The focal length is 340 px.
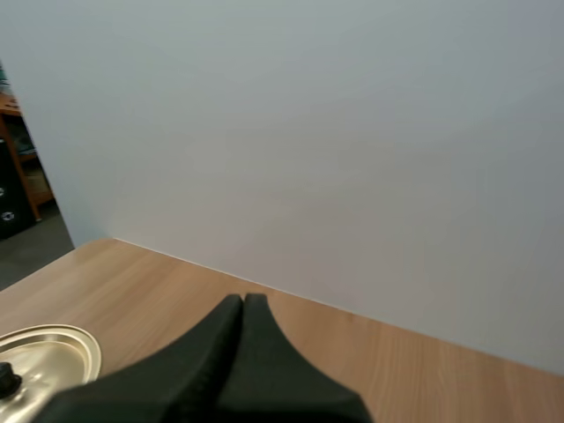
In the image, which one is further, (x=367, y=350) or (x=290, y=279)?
(x=290, y=279)

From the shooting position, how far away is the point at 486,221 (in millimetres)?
399

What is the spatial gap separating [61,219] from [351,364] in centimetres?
242.5

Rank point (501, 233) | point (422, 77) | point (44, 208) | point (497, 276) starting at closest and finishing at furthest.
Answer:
point (422, 77) → point (501, 233) → point (497, 276) → point (44, 208)

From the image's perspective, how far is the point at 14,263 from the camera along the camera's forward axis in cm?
187.4

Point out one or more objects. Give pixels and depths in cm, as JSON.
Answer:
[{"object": "lid", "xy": [48, 348], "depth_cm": 40.1}]

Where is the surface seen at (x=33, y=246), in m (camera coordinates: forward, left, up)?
(2.022, 1.502, -0.187)

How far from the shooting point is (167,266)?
644 millimetres

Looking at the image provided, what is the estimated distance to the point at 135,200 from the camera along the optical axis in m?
0.638

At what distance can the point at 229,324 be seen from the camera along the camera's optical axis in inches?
3.61

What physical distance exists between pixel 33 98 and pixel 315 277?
59.9 centimetres

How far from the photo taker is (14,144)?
2.104 metres

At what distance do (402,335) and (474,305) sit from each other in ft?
0.363

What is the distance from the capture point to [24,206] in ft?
7.117

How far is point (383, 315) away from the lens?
52.4 cm

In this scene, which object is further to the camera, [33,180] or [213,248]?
[33,180]

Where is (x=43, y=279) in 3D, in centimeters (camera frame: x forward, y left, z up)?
(60.5, 43.0, -11.6)

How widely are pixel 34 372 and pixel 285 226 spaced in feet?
1.157
